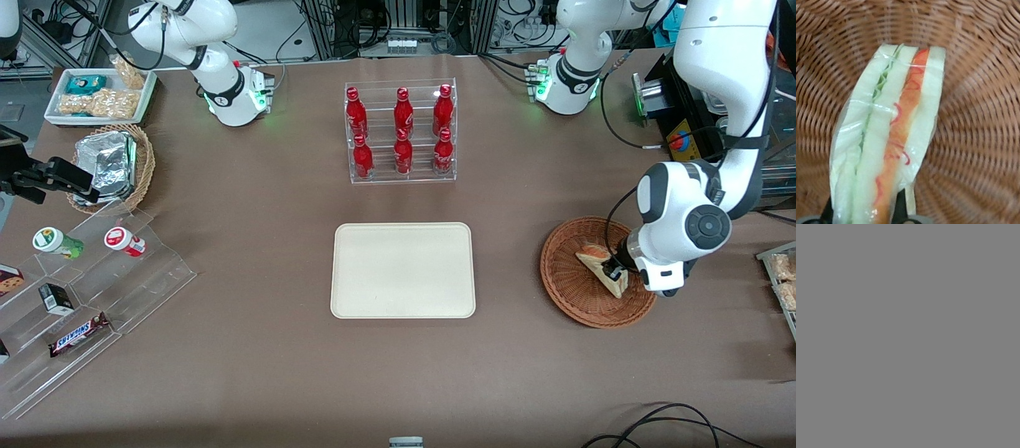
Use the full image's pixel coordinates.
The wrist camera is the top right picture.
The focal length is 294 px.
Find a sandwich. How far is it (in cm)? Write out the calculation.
Position in the image: (886, 138)
Opposite edges: (830, 154), (916, 174)
Apparent span = √((916 − 830)² + (174 − 154)²) = 88 px
Actual span ≈ 4.6 cm
Distance from the camera = focal length × actual span / apparent span = 294 × 4.6 / 88 = 15.4 cm
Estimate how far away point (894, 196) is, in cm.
14.3
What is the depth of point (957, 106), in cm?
24.4
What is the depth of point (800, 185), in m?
0.275
